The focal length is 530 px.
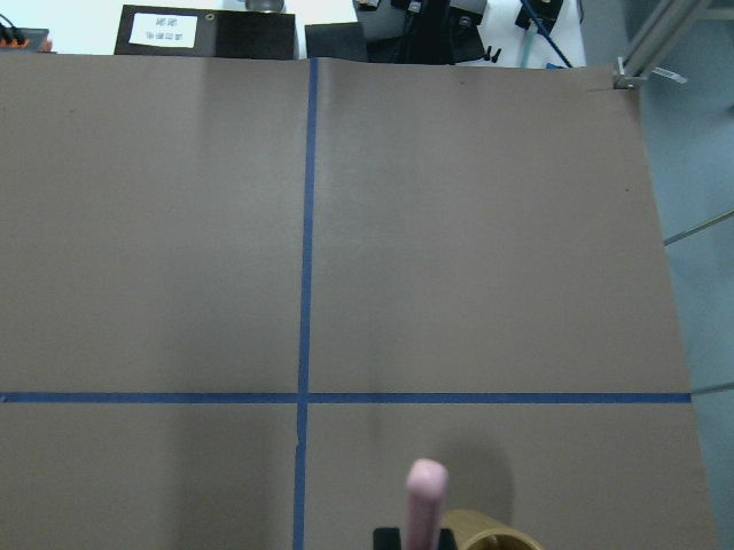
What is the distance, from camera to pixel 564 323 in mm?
563

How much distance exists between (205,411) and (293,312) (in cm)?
12.8

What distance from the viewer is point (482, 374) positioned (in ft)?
1.779

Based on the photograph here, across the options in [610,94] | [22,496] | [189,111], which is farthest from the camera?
[610,94]

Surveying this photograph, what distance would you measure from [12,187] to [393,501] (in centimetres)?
51.9

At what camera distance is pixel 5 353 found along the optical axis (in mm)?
521

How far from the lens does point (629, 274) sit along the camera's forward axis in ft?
1.915

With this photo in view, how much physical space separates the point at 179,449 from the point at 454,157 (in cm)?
42.7

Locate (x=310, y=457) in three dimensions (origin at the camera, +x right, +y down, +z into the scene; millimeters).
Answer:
(-56, 177, 508)

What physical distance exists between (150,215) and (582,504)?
52.8 centimetres

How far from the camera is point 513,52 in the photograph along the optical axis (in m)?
0.793

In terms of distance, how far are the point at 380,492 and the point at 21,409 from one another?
0.352 m

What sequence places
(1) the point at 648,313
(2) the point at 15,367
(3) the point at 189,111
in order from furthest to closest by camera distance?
(3) the point at 189,111 → (1) the point at 648,313 → (2) the point at 15,367

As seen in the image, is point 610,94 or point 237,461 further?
point 610,94

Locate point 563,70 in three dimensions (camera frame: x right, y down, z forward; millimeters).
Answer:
(244, -253, 661)

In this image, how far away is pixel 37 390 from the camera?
512 millimetres

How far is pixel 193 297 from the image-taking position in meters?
0.549

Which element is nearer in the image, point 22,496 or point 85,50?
point 22,496

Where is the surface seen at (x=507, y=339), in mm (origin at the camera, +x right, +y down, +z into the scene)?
(145, 70, 554)

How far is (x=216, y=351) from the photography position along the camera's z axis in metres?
0.533

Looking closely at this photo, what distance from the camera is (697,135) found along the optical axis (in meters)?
1.702

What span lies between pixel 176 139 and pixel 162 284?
0.172 m
